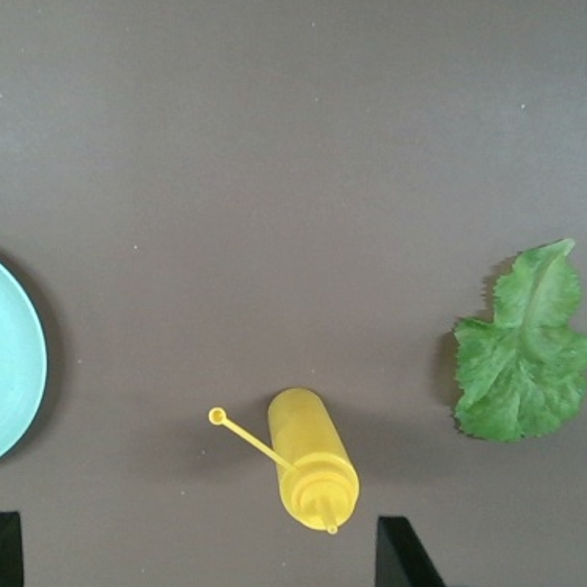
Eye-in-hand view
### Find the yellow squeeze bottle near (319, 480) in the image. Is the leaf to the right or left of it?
Right.

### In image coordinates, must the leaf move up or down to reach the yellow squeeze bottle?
Down.

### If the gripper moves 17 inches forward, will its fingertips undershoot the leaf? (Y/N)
N.

